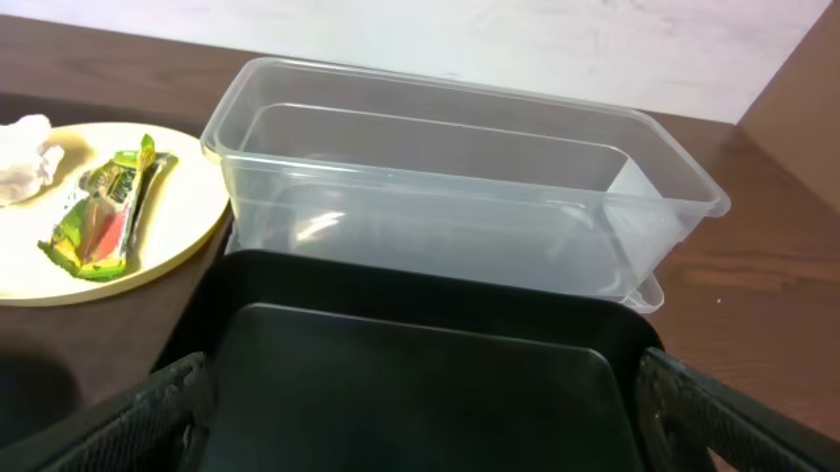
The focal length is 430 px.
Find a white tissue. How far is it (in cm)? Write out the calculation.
Location: (28, 161)
Opposite edges: (32, 116), (32, 194)
Apparent size = 194 - 116 = 78 px
Real size ≈ 5.7 cm
Depth = focal length · real size / apparent size = 430 · 5.7 / 78 = 31.4 cm
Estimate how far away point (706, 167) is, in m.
0.54
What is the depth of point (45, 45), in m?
0.49
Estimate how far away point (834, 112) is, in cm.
52.2
